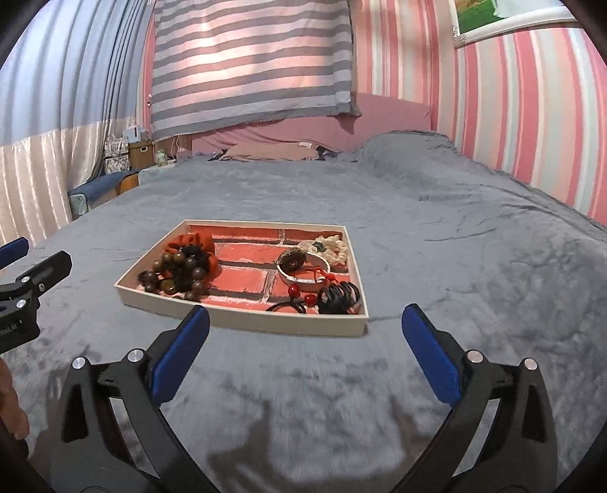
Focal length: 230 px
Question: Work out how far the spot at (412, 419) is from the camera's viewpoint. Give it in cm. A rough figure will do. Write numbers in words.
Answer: Fourteen centimetres

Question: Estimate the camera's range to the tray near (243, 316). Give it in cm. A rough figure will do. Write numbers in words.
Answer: Twenty-four centimetres

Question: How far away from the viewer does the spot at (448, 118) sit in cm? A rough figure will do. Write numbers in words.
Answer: One hundred thirty-five centimetres

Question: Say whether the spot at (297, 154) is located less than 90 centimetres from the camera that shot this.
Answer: No

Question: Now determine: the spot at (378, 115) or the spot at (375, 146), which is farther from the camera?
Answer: The spot at (378, 115)

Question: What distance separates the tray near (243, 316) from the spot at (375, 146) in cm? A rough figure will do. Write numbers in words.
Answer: One hundred forty-five centimetres

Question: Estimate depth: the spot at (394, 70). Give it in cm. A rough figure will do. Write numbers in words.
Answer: One hundred fifty centimetres

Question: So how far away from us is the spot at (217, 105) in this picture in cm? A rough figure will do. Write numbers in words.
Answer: One hundred fifty-four centimetres

